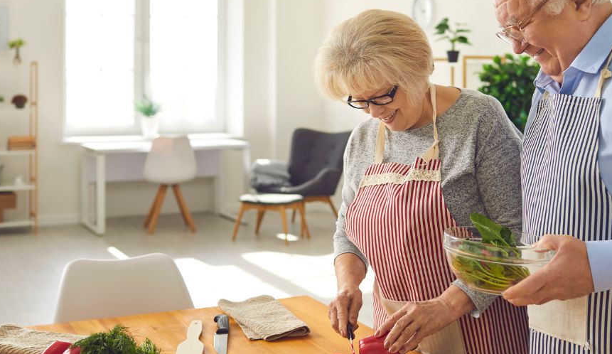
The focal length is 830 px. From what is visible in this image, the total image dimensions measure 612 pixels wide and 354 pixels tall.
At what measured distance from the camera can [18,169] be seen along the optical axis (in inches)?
310

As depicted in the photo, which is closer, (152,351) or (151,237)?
(152,351)

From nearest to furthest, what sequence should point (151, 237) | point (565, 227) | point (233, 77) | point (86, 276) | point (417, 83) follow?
point (565, 227) → point (417, 83) → point (86, 276) → point (151, 237) → point (233, 77)

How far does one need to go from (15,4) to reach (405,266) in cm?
671

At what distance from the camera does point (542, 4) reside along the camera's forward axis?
144 centimetres

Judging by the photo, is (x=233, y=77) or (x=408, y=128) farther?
(x=233, y=77)

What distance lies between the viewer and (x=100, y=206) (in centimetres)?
733

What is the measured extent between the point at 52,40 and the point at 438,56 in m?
3.68

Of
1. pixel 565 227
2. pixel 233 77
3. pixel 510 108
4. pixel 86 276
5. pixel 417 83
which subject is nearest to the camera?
pixel 565 227

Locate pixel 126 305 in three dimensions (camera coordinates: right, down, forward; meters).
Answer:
(-0.51, 0.37, 2.40)

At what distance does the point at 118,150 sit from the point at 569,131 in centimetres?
623

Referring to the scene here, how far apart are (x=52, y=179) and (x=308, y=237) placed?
2.63 metres

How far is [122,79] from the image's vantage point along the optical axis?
839 cm

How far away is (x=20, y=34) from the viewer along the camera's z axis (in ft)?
25.4

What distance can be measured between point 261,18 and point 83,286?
651 centimetres

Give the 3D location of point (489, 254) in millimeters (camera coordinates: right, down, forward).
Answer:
(306, 129, 1369)

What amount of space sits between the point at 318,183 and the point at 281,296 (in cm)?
204

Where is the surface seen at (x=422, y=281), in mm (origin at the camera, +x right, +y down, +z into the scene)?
(269, 240, 1904)

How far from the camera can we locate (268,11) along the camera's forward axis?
859cm

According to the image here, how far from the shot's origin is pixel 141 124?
847 cm

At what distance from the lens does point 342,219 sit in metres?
2.14

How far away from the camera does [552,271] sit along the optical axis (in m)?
1.32

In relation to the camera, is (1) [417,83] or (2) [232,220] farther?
(2) [232,220]
